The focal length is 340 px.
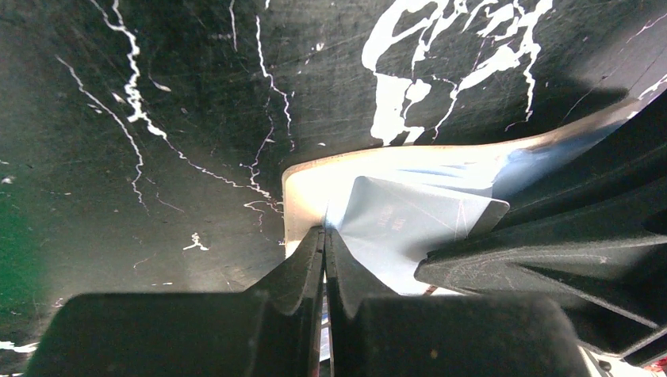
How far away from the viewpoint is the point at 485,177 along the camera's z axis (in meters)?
0.135

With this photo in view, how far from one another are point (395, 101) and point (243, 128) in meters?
0.043

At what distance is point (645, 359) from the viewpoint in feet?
0.395

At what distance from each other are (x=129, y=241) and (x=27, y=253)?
0.085ft

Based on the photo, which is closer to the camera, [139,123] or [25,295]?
[139,123]

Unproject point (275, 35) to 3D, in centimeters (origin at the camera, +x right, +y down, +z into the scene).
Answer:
(-1.1, -3.0, 6.7)

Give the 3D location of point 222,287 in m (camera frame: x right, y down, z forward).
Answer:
(-0.056, 0.050, 0.172)

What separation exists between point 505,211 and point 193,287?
0.461 feet

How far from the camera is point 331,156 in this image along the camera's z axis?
109 mm

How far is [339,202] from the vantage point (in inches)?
4.99

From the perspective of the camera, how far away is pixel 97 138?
0.072m

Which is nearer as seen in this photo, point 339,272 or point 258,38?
point 258,38

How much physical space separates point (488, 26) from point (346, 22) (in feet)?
0.128

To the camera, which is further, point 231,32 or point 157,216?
point 157,216

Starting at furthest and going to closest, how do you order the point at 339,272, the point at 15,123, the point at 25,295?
1. the point at 25,295
2. the point at 339,272
3. the point at 15,123

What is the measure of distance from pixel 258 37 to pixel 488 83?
0.240ft

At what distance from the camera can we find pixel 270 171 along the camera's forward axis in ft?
0.342

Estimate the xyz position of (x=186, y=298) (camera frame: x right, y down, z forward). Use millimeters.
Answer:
(-14, 11, 33)

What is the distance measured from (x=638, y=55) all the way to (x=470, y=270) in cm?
9.7

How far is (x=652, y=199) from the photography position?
102 millimetres

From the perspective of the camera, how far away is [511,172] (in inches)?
5.36

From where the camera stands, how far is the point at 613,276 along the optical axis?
0.389 ft

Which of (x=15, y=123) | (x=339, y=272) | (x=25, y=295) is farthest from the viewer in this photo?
(x=25, y=295)
